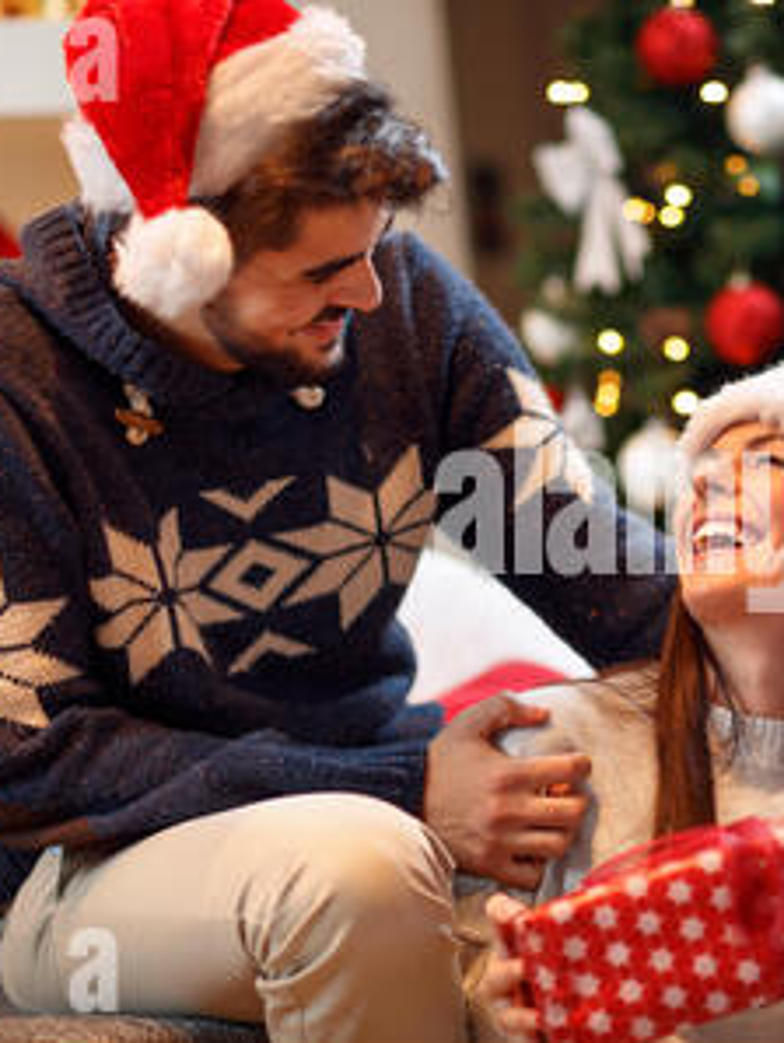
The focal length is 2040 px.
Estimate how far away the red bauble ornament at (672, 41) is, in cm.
297.1
